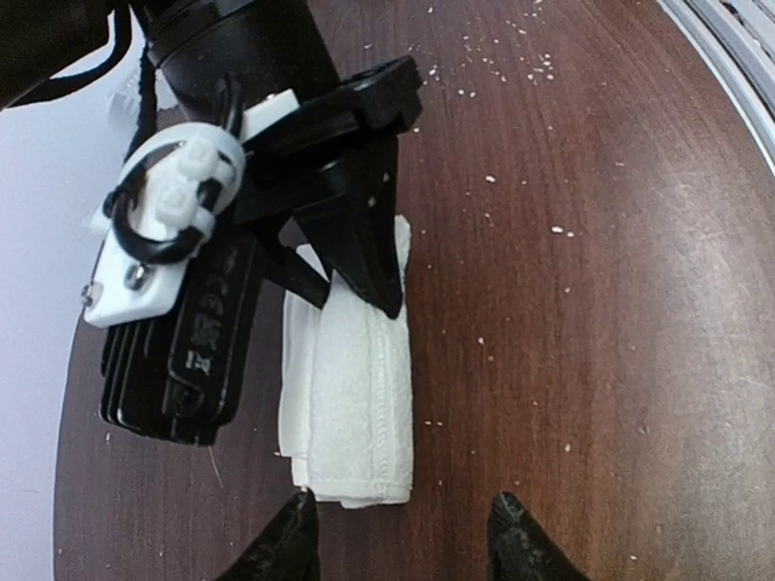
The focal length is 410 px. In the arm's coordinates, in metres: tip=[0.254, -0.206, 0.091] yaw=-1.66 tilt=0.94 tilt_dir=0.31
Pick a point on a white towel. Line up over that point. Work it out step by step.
White towel: at (345, 400)
Spot straight below the gripper: (489, 495)
Error right in the image: about -0.039 m
Error up in the image: about 0.038 m
Image right, in the arm's axes = (cos(yaw), sin(yaw)) = (cos(-1.66), sin(-1.66)) = (-0.089, -0.996)
Image up, in the arm's axes = (-sin(yaw), cos(yaw)) = (0.996, -0.089)
Move = error right * image right + error up * image up = -0.039 * (-0.089, -0.996) + 0.038 * (0.996, -0.089) = (0.041, 0.035) m
Goal = tip + move = (0.254, -0.206) + (0.041, 0.035) = (0.295, -0.171) m
Length of the move = sqrt(0.041^2 + 0.035^2) = 0.054 m
Lined up already (within 0.02 m)? 0.054 >= 0.02, so no
